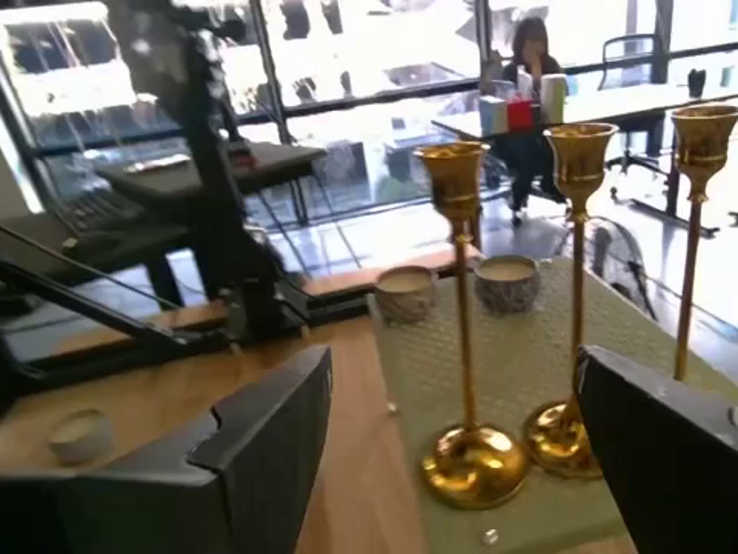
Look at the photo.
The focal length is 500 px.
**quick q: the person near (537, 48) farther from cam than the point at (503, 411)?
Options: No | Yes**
Yes

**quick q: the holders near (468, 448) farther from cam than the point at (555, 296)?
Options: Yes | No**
No

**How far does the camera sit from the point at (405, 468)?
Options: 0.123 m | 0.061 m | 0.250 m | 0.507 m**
0.507 m

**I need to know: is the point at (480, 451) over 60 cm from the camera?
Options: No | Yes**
No

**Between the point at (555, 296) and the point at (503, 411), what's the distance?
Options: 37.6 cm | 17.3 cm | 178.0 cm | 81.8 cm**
17.3 cm

